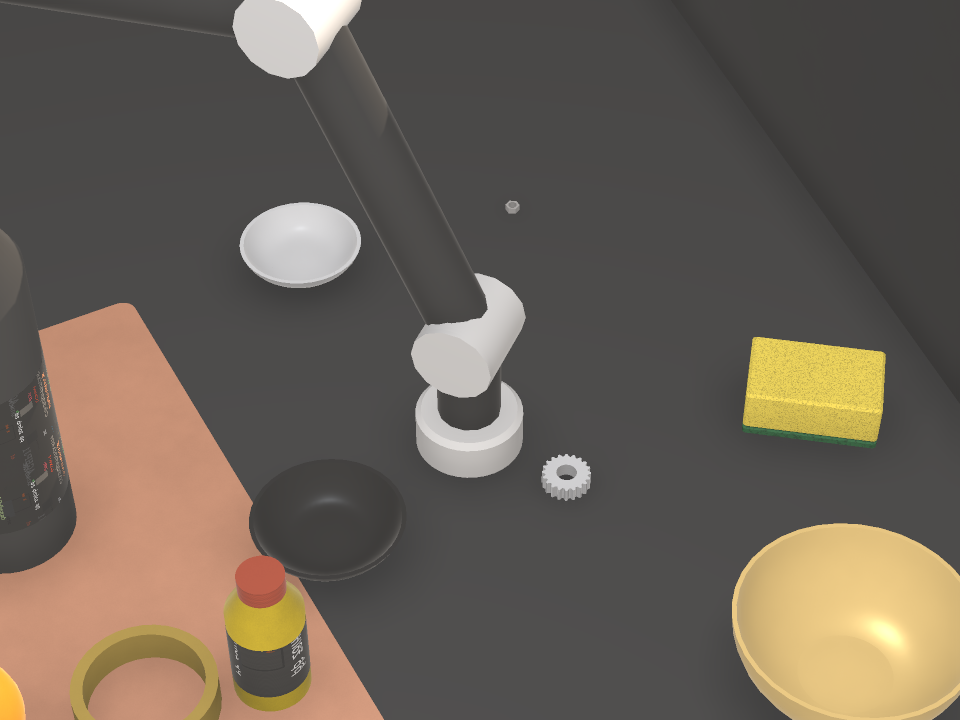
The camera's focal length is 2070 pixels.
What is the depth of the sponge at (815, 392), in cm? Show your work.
Actual size ≈ 9.3 cm
Edges: (747, 384), (882, 400)
Size in pixels = √((882 − 747)² + (400 − 384)²) = 136 px
Distance from the camera = focal length × actual size / size in pixels = 2070 × 9.3 / 136 = 141.6 cm
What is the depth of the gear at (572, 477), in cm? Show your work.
Actual size ≈ 3.3 cm
Edges: (542, 477), (590, 477)
Size in pixels = 590 − 542 = 48 px
Distance from the camera = focal length × actual size / size in pixels = 2070 × 3.3 / 48 = 142.3 cm
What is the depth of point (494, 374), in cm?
136.9
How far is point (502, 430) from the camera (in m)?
1.42
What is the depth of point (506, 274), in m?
1.58
